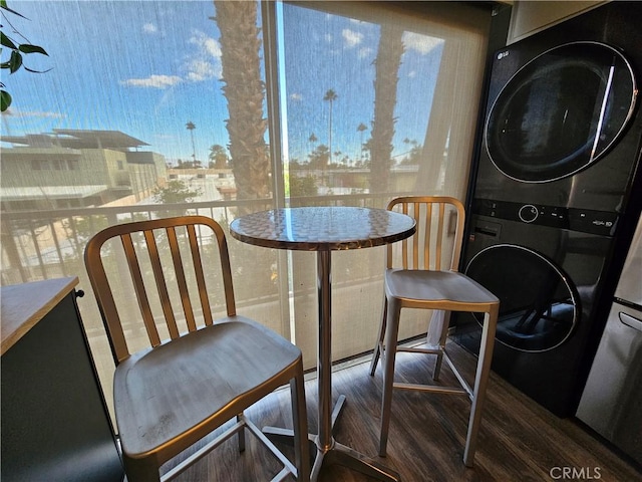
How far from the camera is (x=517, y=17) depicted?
1.46 metres

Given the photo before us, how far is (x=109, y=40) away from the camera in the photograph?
3.40ft

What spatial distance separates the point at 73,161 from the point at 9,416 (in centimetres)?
91

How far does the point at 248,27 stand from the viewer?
1.19m

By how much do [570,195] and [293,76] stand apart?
141 centimetres

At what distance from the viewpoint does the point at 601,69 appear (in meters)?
1.12

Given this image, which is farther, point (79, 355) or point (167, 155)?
point (167, 155)

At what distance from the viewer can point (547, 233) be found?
1.36 meters

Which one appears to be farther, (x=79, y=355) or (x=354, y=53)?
(x=354, y=53)

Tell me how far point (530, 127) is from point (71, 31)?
80.8 inches

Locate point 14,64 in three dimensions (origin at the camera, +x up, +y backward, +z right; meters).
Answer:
(0.50, -0.76, -0.87)

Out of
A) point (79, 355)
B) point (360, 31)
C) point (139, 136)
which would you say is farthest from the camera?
point (360, 31)

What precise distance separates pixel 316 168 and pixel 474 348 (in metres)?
1.62

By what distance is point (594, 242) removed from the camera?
1183 mm

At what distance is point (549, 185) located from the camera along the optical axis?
1.33m

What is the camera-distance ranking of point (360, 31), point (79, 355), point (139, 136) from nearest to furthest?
point (79, 355) < point (139, 136) < point (360, 31)

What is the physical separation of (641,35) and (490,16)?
2.70ft

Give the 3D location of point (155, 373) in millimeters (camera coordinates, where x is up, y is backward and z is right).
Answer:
(-387, -789, -485)

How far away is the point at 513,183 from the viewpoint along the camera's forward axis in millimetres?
1492

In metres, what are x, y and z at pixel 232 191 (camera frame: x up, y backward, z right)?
(0.25, -1.33, -0.44)

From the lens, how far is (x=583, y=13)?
117 cm

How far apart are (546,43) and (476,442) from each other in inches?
75.5
